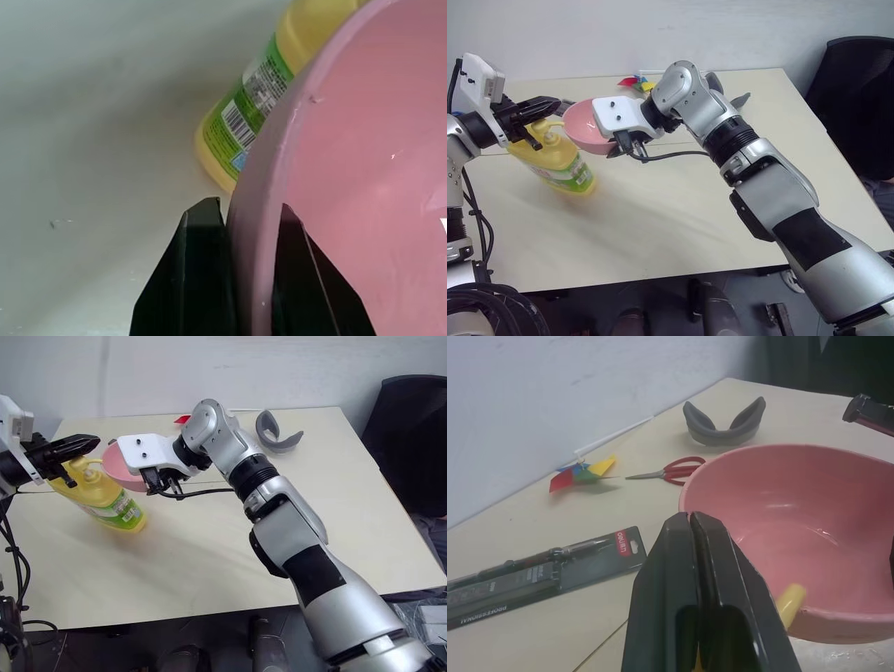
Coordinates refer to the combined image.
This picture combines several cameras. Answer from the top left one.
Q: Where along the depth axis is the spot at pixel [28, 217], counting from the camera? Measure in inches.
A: approximately 8.9 inches
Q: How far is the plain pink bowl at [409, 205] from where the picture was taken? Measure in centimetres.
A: approximately 14.1 centimetres
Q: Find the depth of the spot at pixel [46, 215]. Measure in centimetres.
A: approximately 23.1 centimetres
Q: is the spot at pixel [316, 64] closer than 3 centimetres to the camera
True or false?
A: false
